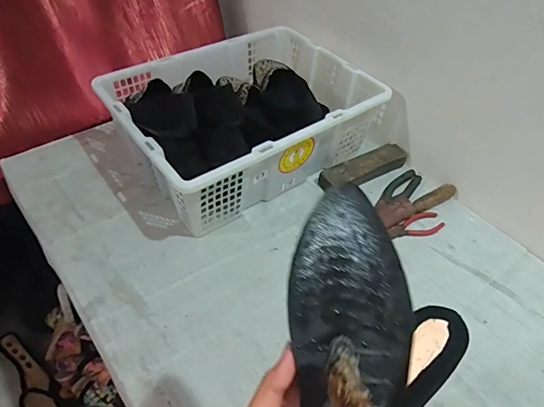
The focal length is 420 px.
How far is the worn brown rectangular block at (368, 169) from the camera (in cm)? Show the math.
Edge pixels: (319, 186), (405, 151)
Real span ~ 19.5 cm
Apparent span = sqrt((405 - 319)**2 + (186 - 151)**2) = 93 px
Depth = focal length * real span / apparent span = 420 * 19.5 / 93 = 88.1 cm
